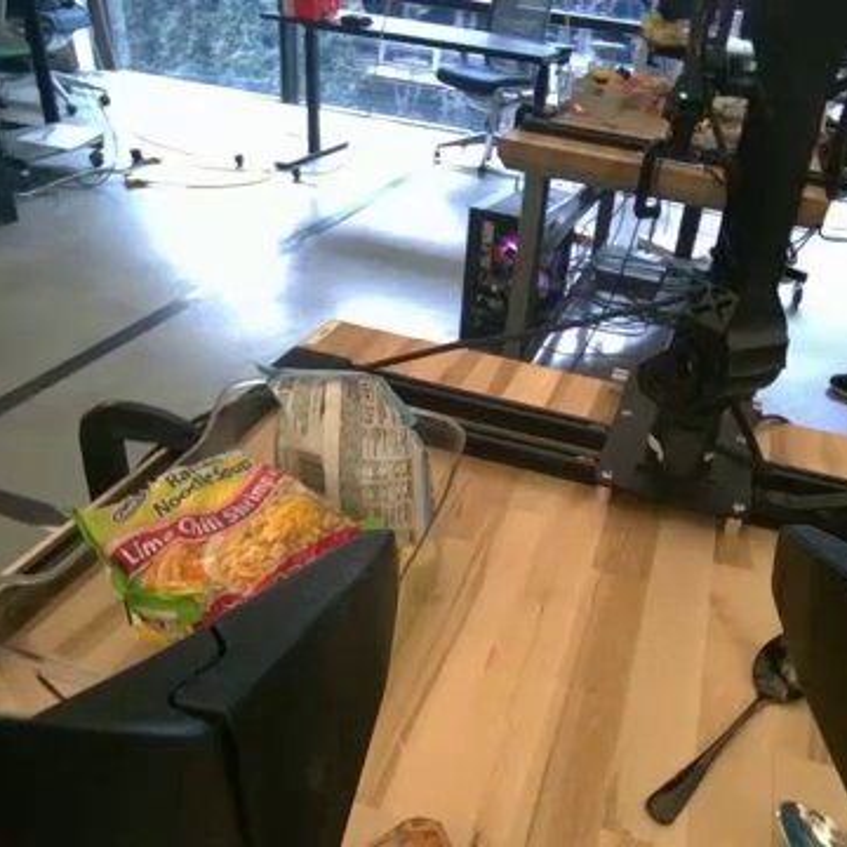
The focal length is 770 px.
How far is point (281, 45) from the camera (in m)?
4.789
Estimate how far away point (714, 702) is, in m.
0.467
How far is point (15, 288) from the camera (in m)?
2.785
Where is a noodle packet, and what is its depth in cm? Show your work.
Position in the image: (224, 528)
Opposite edges: (114, 583), (295, 478)
Apparent size = sqrt((295 - 114)^2 + (583 - 478)^2) = 209 px
Physical size ≈ 11.4 cm
Distance = focal length * physical size / apparent size = 770 * 11.4 / 209 = 42.0 cm
